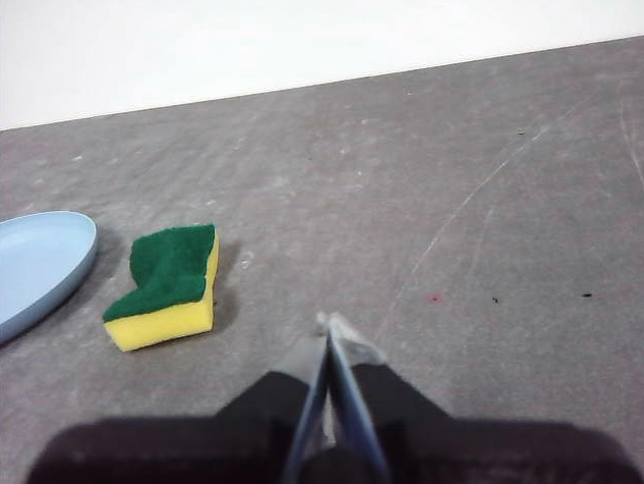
Query: Let me know the depth of the faint curved scratch at (x=471, y=201).
Result: roughly 15 inches
Query: How far is the spot at (x=291, y=309) from me, looking through this camera?
Result: roughly 13 inches
Query: Can you tell how far the spot at (x=526, y=94) is from the camera?
Result: roughly 22 inches
Query: Tell me the distance from the viewpoint to the cloth at (x=168, y=284).
Result: roughly 12 inches
